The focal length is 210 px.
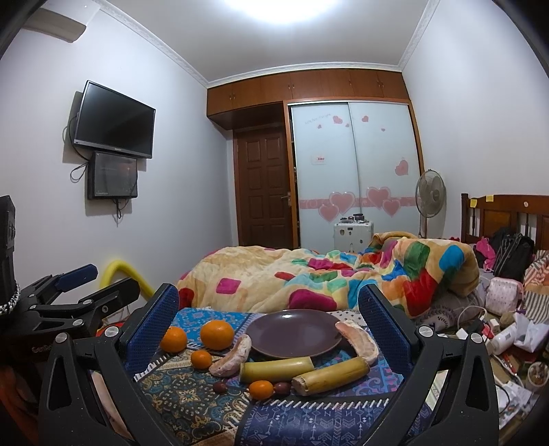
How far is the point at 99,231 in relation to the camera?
1.028 meters

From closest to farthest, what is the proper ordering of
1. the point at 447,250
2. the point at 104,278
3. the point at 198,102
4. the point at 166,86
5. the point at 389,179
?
the point at 447,250 < the point at 104,278 < the point at 166,86 < the point at 389,179 < the point at 198,102

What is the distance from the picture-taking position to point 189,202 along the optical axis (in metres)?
2.085

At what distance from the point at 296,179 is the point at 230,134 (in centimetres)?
145.1

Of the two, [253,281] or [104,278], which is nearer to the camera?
[253,281]

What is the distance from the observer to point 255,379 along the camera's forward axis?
0.813 ft

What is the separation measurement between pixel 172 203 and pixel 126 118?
909 millimetres

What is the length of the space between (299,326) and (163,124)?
1.958 m

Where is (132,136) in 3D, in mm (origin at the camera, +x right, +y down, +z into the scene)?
(-966, -649, 1184)

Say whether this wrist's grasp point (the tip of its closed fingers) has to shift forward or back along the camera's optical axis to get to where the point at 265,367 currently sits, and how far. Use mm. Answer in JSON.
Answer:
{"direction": "forward", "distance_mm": 130}

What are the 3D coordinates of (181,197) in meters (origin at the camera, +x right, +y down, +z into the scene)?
(-0.852, -0.293, 1.956)

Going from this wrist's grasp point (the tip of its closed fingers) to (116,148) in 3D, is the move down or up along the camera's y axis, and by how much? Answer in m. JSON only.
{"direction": "up", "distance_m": 0.553}

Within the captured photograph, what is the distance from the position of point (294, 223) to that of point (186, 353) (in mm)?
2008

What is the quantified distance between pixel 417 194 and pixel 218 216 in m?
2.305

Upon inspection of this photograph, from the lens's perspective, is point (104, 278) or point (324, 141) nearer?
point (104, 278)

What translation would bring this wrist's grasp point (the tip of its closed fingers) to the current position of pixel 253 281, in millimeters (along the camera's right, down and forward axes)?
(-57, 172, 668)

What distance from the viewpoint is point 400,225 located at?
1.973 metres

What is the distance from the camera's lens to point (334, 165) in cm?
214.1

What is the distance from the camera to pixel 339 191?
2.154 m

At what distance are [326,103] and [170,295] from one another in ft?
8.404

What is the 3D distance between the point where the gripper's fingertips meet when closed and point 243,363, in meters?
0.225

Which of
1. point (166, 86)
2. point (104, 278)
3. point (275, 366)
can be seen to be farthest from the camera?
point (166, 86)

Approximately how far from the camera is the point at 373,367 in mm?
253

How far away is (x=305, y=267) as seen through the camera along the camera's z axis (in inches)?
41.48

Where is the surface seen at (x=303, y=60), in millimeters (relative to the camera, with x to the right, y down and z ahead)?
(414, -1966, 1912)

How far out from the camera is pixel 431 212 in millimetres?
1488

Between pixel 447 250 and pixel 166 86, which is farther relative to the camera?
pixel 166 86
